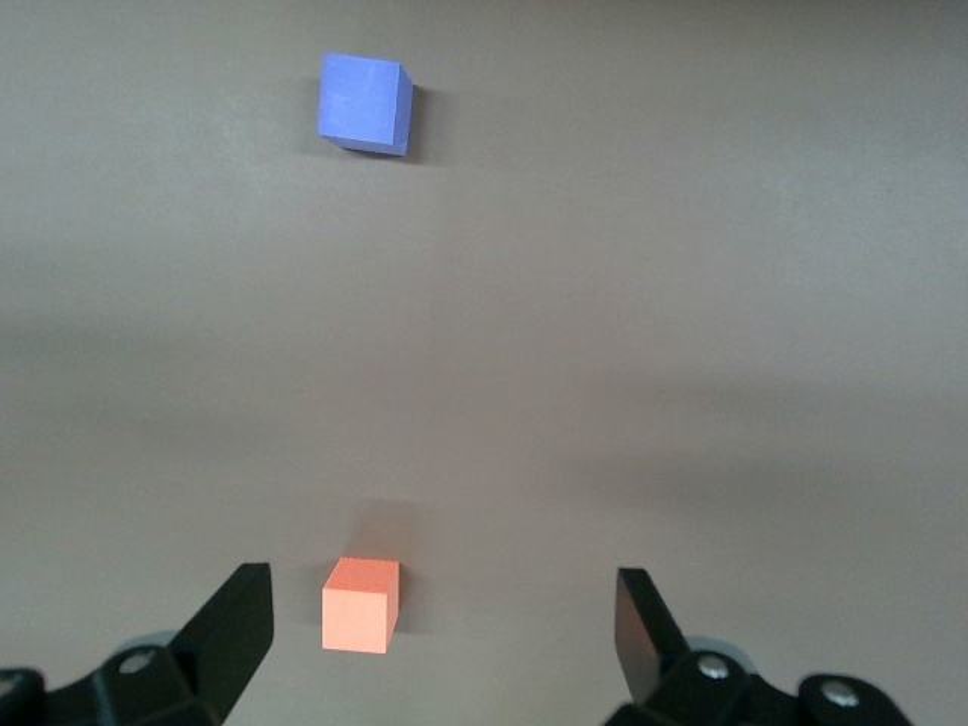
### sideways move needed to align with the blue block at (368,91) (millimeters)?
Left 76 mm.

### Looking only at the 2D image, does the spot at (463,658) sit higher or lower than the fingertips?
Lower.

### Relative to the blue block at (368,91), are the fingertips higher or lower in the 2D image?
Lower.

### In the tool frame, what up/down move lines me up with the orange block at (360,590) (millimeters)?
Down 191 mm.

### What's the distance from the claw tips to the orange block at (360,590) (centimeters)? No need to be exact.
42 cm.

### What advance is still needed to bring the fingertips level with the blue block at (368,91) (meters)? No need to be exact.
0.30 m.

